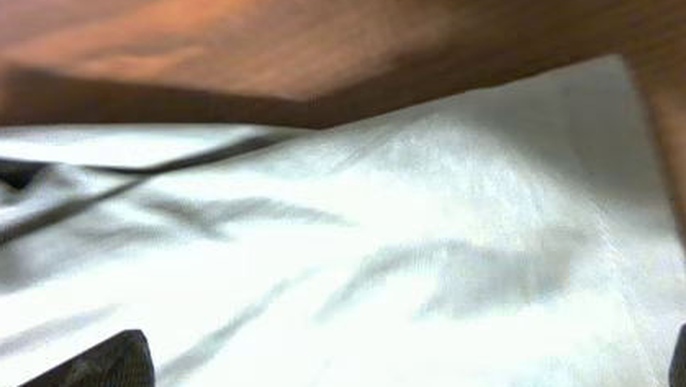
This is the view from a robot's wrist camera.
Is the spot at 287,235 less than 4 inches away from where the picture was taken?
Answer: No
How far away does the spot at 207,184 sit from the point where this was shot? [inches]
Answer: It's about 8.2 inches away.
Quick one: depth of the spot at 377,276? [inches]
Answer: About 7.9 inches.
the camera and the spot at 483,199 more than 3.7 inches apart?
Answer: Yes
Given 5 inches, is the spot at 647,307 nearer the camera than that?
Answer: No
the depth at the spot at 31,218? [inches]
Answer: Its depth is about 9.4 inches.
